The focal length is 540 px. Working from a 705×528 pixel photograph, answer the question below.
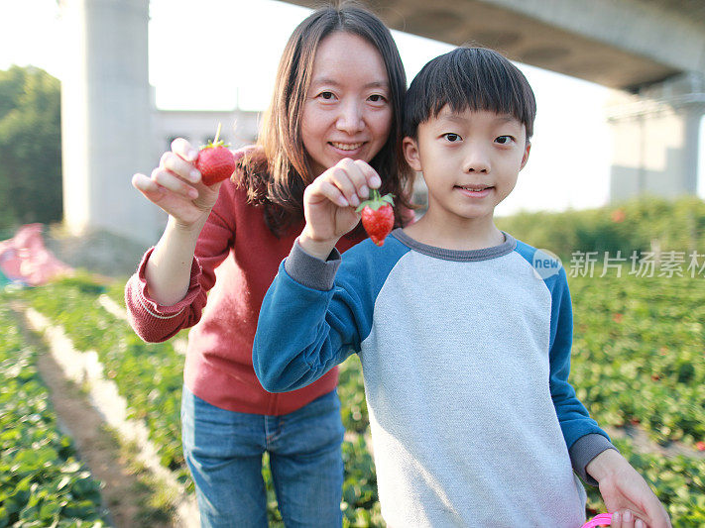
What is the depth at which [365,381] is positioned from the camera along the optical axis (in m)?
1.27

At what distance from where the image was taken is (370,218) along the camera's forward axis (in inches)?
40.4

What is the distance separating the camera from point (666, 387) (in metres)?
4.39

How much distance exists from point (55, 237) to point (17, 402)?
12.0 meters

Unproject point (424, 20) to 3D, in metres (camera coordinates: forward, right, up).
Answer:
(13.18, 1.78, 6.01)

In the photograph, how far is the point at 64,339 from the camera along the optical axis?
22.1 ft

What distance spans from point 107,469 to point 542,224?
51.1 ft

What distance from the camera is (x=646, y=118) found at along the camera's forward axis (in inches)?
679

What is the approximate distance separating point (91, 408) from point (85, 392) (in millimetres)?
456

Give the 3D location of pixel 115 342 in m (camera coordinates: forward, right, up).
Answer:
(5.70, -2.52, -0.83)

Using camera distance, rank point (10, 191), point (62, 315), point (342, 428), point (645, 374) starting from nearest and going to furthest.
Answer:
point (342, 428) < point (645, 374) < point (62, 315) < point (10, 191)

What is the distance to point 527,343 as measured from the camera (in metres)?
1.21

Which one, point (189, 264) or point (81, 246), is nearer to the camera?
point (189, 264)

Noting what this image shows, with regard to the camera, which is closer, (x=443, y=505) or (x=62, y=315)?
(x=443, y=505)

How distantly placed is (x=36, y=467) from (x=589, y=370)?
3999 millimetres

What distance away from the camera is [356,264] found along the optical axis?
4.05ft

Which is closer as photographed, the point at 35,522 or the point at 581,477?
the point at 581,477

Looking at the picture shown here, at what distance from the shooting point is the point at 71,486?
2.29m

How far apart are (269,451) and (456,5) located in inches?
495

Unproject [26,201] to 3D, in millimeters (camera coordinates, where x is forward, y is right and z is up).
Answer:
(22512, -13663, 2620)

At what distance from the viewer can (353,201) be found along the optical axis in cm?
95

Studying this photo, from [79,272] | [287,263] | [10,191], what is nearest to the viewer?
[287,263]

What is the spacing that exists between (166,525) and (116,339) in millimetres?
3262
